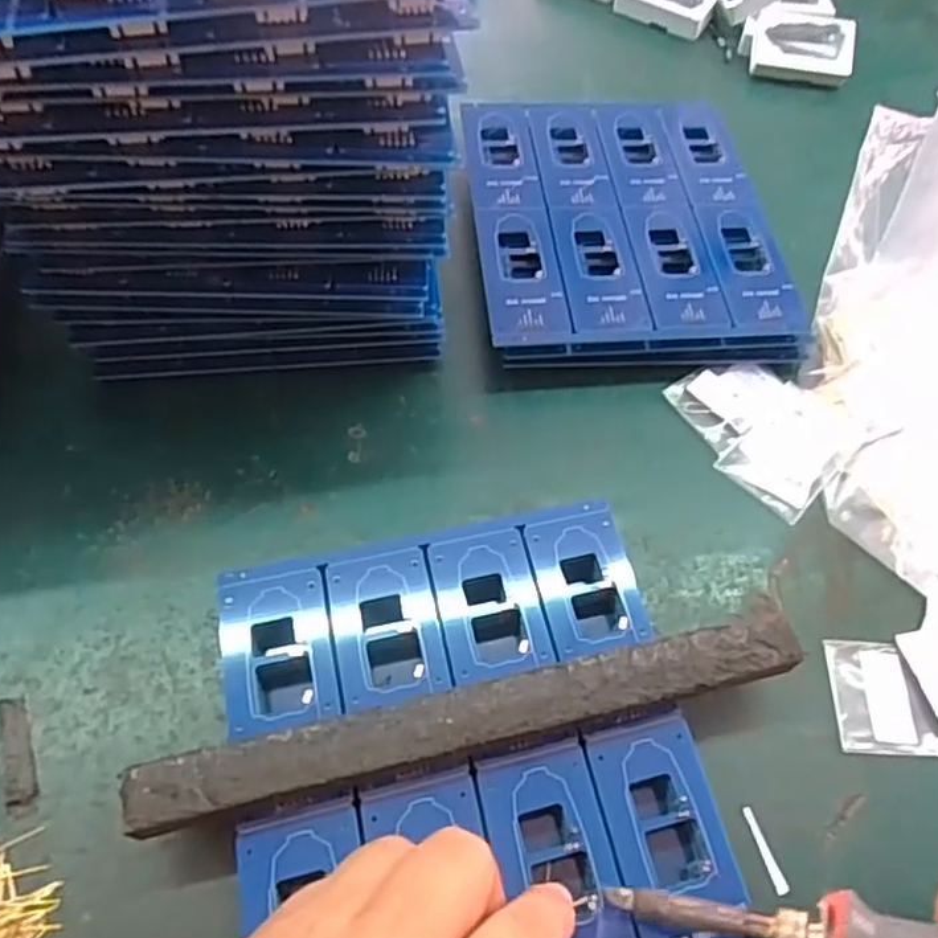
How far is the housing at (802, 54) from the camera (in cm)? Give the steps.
Endpoints: (750, 42), (854, 55)
Real span: about 7.5 cm
Apparent span = sqrt((854 - 750)^2 + (55 - 42)^2) = 105 px
Focal length: about 770 px
Distance from the camera = focal length * real span / apparent span = 770 * 7.5 / 105 = 55.0 cm
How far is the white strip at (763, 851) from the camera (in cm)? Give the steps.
Endpoints: (746, 805), (785, 896)
Real span: about 3.7 cm
Apparent span = sqrt((785 - 746)^2 + (896 - 805)^2) = 99 px
Distance from the camera = focal length * real span / apparent span = 770 * 3.7 / 99 = 28.8 cm
